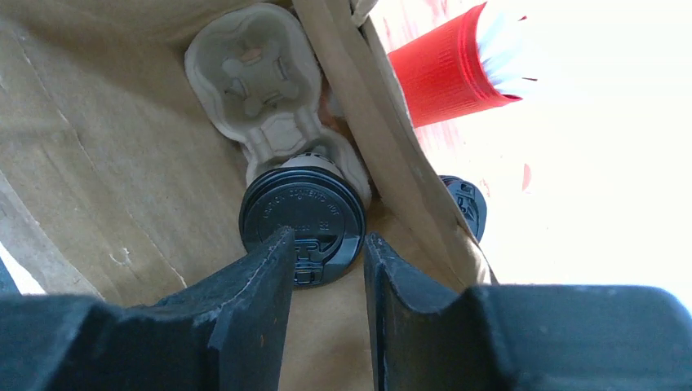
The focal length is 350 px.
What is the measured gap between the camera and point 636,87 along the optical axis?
486 millimetres

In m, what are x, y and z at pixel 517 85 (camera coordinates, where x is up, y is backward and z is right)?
(0.103, -0.331, 0.167)

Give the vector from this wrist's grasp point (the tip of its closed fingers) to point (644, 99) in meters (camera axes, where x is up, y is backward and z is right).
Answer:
(0.149, -0.335, 0.428)

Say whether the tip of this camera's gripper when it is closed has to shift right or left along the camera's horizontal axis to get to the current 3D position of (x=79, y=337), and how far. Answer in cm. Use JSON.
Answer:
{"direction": "left", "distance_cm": 2.0}

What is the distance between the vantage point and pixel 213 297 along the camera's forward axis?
0.077 metres

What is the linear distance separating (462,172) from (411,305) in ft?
1.621

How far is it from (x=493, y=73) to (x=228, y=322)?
13.01 inches

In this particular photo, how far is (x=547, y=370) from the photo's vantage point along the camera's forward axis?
1.18 inches

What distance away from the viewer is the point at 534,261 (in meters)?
0.632

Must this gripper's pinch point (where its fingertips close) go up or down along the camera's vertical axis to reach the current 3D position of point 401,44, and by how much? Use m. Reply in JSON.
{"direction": "up", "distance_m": 0.220}

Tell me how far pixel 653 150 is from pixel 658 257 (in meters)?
0.172

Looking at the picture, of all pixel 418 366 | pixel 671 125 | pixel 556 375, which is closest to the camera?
pixel 556 375

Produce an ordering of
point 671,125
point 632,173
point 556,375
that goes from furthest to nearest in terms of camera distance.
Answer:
point 632,173
point 671,125
point 556,375

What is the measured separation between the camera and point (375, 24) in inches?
17.67

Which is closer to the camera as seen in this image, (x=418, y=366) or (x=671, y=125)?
(x=418, y=366)

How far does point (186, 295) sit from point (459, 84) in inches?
13.26

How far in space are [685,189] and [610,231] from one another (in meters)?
0.122

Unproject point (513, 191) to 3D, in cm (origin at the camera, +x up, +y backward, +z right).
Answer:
(0.3, -60.1, 29.5)

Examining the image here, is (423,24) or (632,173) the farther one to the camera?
(632,173)

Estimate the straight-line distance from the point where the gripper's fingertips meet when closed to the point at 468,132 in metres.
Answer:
0.455

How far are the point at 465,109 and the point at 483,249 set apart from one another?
0.895 feet

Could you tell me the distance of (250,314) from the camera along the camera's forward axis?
82 millimetres

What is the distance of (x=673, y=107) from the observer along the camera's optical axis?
464 mm

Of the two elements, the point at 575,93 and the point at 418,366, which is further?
the point at 575,93

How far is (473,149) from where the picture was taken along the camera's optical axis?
54.7 centimetres

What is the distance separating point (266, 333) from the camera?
0.098m

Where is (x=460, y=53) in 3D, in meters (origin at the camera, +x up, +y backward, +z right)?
(0.134, -0.333, 0.113)
